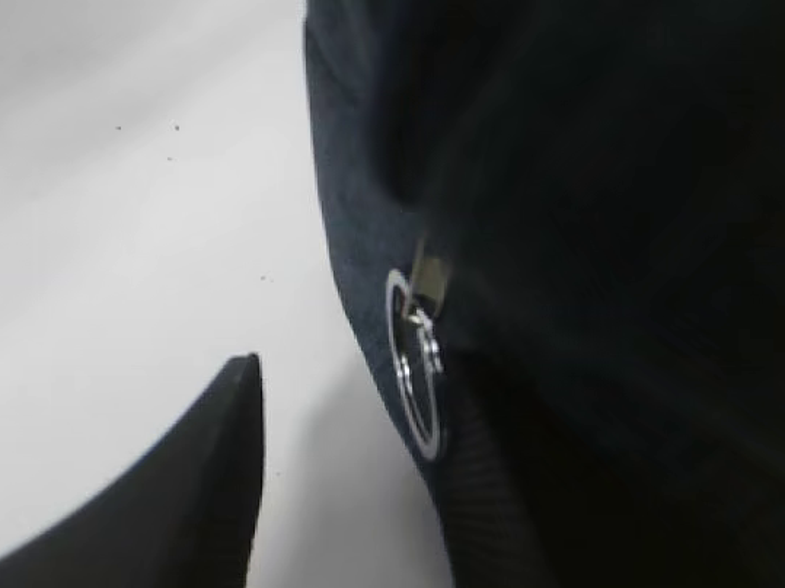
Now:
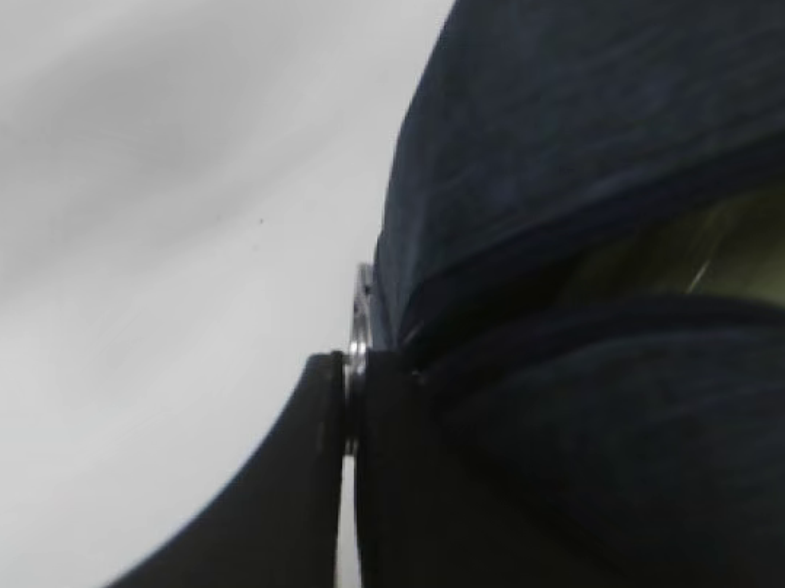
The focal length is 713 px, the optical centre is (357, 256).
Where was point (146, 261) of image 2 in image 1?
[23, 183]
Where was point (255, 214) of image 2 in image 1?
[167, 116]
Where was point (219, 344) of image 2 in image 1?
[121, 276]
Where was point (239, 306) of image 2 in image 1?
[148, 227]
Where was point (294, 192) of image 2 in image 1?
[218, 87]
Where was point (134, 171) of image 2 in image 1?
[9, 79]
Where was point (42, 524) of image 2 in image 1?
out of view
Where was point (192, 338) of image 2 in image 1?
[85, 272]
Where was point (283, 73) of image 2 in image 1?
out of view
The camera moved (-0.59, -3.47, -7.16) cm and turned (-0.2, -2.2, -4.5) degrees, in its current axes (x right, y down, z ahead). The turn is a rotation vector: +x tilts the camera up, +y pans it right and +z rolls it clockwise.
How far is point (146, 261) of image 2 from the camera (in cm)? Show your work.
Same point in image 1: (23, 183)
Lens distortion: small
Corrected for the turn = (23, 183) rotated by (0.2, 2.2, 4.5) degrees = (62, 157)
Disparity in y = 157 − 261 = -104 px
Pixels from centre = 157 − 256 = -99 px
Depth = (focal length × move down − pixels from centre × move ahead) ÷ disparity = (713 × (-3.47) − (-99) × (-7.16)) ÷ (-104) = (-2474.11 − 708.84) ÷ (-104) = -3182.95 ÷ (-104) = 30.6 cm
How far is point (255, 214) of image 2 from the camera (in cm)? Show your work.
Same point in image 1: (167, 116)
Lens distortion: small
Corrected for the turn = (167, 116) rotated by (0.2, 2.2, 4.5) degrees = (207, 101)
Disparity in y = 101 − 214 = -113 px
Pixels from centre = 101 − 256 = -155 px
Depth = (focal length × move down − pixels from centre × move ahead) ÷ disparity = (713 × (-3.47) − (-155) × (-7.16)) ÷ (-113) = (-2474.11 − 1109.8) ÷ (-113) = -3583.91 ÷ (-113) = 31.7 cm
